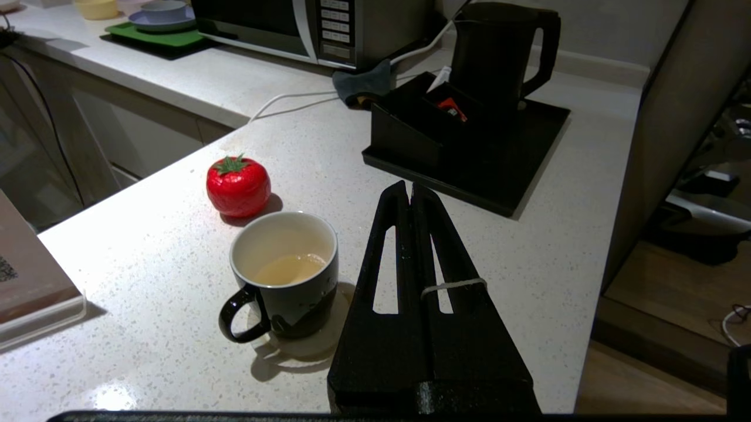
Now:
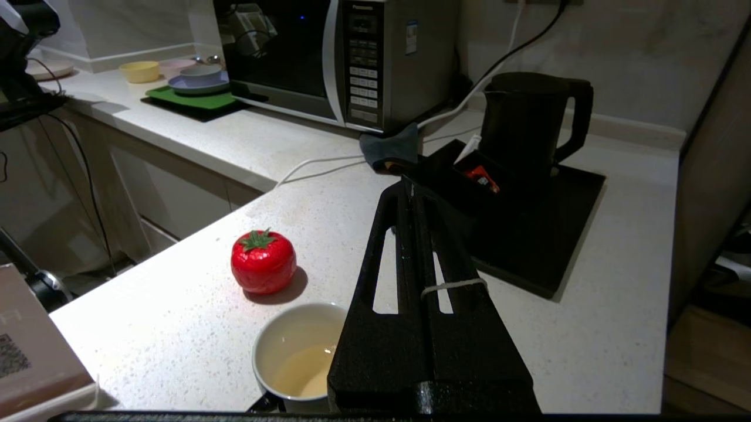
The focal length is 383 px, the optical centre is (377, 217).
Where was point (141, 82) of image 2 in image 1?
[98, 19]
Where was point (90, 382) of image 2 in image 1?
[78, 294]
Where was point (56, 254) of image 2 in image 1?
[25, 206]
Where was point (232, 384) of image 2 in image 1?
[214, 294]
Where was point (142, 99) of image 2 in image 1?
[102, 37]
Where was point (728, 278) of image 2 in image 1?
[682, 217]
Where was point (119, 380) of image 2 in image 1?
[105, 293]
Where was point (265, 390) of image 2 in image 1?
[244, 283]
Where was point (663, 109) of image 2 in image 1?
[630, 46]
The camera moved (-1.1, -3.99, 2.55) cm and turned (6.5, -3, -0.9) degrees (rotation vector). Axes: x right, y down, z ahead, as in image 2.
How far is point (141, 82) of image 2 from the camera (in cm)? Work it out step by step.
In image 1: (98, 19)
Lens distortion: small
With the camera's turn undone = (98, 19) rotated by (-6.5, 3, 0.9) degrees = (143, 73)
Parallax in y = 73 − 82 = -9 px, too small to triangulate
Depth by eye ≈ 119.6 cm
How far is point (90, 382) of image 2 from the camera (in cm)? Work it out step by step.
In image 1: (78, 294)
Lens distortion: small
With the camera's turn undone = (78, 294) rotated by (-6.5, 3, 0.9) degrees = (100, 332)
Parallax in y = 332 − 382 = -50 px
Pixels from centre = 332 − 217 = 115 px
Depth = (focal length × move down − pixels from centre × move ahead) ÷ parallax = (383 × (-3.99) − 115 × 2.55) ÷ (-50) = (-1528.17 − 293.25) ÷ (-50) = -1821.42 ÷ (-50) = 36.4 cm
